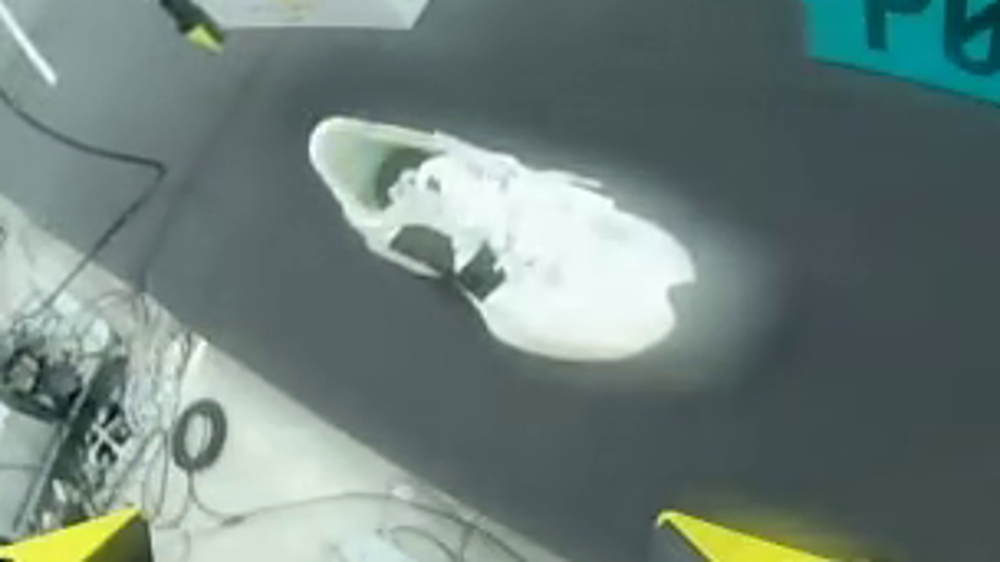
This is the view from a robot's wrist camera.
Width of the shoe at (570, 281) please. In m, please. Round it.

approx. 0.09 metres

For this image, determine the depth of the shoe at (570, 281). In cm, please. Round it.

approx. 40 centimetres

